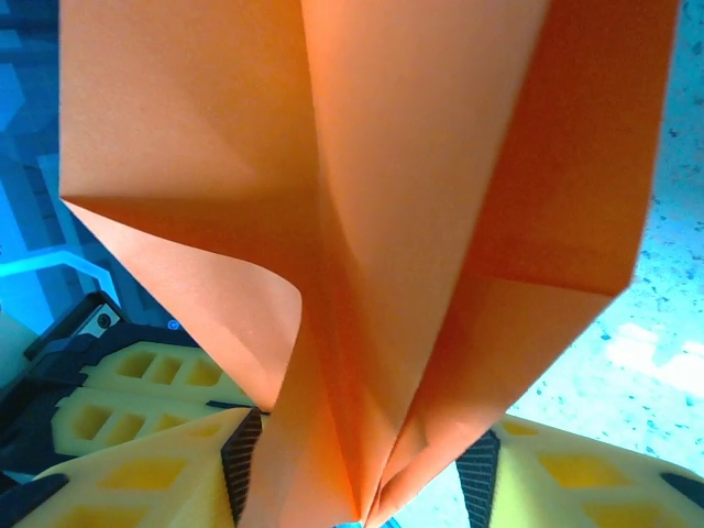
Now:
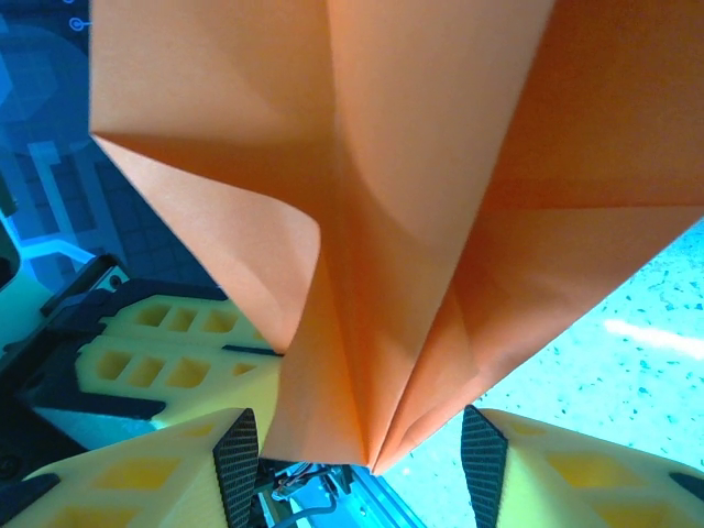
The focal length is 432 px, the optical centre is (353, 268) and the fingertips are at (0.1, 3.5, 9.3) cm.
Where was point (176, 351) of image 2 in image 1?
[158, 406]
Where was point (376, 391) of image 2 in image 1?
[364, 451]
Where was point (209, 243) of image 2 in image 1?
[188, 306]
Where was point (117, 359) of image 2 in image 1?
[95, 415]
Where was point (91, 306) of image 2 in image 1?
[73, 354]
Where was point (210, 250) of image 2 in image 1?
[189, 313]
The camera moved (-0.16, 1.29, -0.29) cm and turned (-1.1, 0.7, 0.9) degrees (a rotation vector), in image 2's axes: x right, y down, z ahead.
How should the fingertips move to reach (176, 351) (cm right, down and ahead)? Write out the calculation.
Same point in image 1: (158, 406)
Lens distortion: small
Without the rotation = (158, 406) rotated by (1.1, -0.7, -0.9) degrees = (155, 401)
Parallax in y = 401 − 351 = 50 px
Pixels from centre = 401 − 268 = 133 px
Depth = (focal length × move down − pixels from centre × move ahead) ÷ parallax = (432 × 1.29 − 133 × (-0.29)) ÷ 50 = (557.28 − (-38.57)) ÷ 50 = 595.85 ÷ 50 = 11.9 cm
Right of the camera = (x − centre x) × depth ÷ focal length = (176 − 353) × 11.9 ÷ 432 = -4.9 cm
Down from the camera = (y − centre y) × depth ÷ focal length = (351 − 268) × 11.9 ÷ 432 = 2.3 cm
Offset = (right, down, depth) − fingertips = (-4.9, 2.3, 11.9) − (0.1, 3.5, 9.3) = (-5.0, -1.2, 2.6) cm
Between the fingers? no
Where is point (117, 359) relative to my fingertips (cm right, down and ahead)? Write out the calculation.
Same point in image 1: (95, 415)
Lens distortion: small
Without the rotation = (95, 415) rotated by (1.1, -0.7, -0.9) degrees = (92, 411)
Parallax in y = 411 − 359 = 52 px
Pixels from centre = 411 − 268 = 143 px
Depth = (focal length × move down − pixels from centre × move ahead) ÷ parallax = (432 × 1.29 − 143 × (-0.29)) ÷ 52 = (557.28 − (-41.47)) ÷ 52 = 598.75 ÷ 52 = 11.5 cm
Right of the camera = (x − centre x) × depth ÷ focal length = (117 − 353) × 11.5 ÷ 432 = -6.3 cm
Down from the camera = (y − centre y) × depth ÷ focal length = (359 − 268) × 11.5 ÷ 432 = 2.4 cm
Offset = (right, down, depth) − fingertips = (-6.3, 2.4, 11.5) − (0.1, 3.5, 9.3) = (-6.4, -1.1, 2.2) cm
Between the fingers? no
